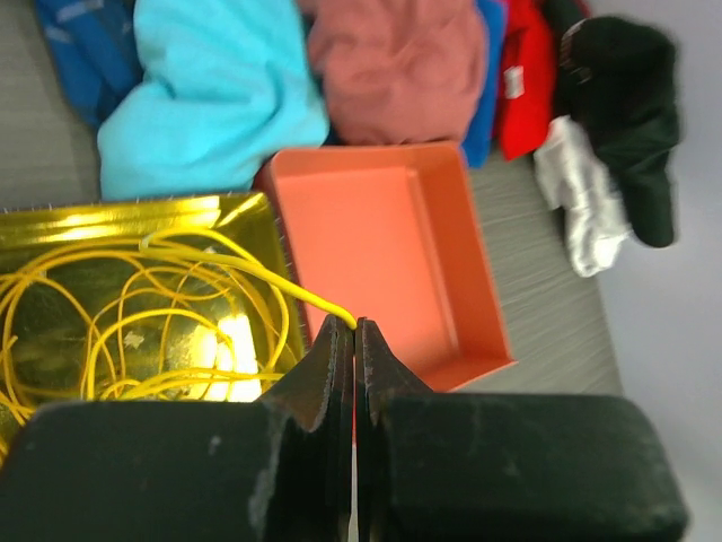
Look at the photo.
Query: What's the camera depth reading for the point at <108, 241>, in inches? Answer in a sentence.
Result: That's 10.6 in.
Query: From the viewpoint of this shot, is the point at <309, 433> under 0.85 in away? Reply YES or NO.
Result: NO
Query: What is the distance between the camera and the point at <529, 287>, in inches? Answer in a sentence.
Result: It's 20.2 in away.
Query: Find the distance between the point at <517, 334> and the camera. I need it in inches. Tell me briefly.
Result: 19.3 in, roughly.
Query: How far do you reckon the point at <135, 344> is from the point at <529, 287>, in inches? Tell me briefly.
Result: Straight line: 16.3 in.
